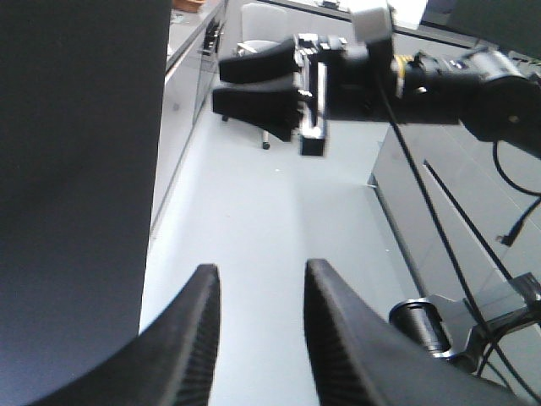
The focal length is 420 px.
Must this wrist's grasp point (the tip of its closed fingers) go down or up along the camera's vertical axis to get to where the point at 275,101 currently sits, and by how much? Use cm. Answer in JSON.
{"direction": "up", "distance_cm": 9.7}

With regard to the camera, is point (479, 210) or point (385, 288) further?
point (385, 288)

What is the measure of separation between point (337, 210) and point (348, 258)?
374 mm

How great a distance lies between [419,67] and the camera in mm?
360

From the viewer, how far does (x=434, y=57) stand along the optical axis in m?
0.383

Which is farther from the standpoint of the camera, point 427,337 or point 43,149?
point 427,337

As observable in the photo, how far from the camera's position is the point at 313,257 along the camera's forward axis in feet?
6.294

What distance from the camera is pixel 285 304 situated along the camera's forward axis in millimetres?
1654

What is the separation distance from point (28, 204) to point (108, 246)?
146mm

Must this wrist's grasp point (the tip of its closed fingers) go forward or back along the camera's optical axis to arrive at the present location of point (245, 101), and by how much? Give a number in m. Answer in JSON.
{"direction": "forward", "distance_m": 0.224}

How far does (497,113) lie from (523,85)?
0.096 feet

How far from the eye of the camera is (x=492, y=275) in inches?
48.80

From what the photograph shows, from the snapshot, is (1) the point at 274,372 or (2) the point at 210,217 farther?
(2) the point at 210,217

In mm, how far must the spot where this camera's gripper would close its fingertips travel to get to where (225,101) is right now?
253

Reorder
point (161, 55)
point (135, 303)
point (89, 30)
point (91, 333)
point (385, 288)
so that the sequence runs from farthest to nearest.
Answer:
point (385, 288) > point (135, 303) > point (91, 333) > point (161, 55) > point (89, 30)

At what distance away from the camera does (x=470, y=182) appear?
1538mm

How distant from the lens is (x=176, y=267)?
1.689 m

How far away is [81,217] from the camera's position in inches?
15.85

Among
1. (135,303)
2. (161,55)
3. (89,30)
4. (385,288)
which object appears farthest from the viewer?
(385,288)

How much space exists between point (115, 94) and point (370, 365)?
1.210 ft

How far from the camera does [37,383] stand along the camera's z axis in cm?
43.8

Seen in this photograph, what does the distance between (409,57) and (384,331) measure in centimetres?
33.5

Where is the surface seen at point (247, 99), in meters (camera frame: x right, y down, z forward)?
(-0.012, -0.070, 0.344)

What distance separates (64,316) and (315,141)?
0.328 metres

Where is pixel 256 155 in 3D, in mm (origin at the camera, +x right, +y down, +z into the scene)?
(-30, -184, 2619)

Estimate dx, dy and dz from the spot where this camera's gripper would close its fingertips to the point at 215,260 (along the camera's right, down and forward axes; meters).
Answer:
(-0.196, 0.291, 1.649)

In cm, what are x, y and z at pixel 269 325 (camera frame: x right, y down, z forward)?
(2.9, 52.2, 155.2)
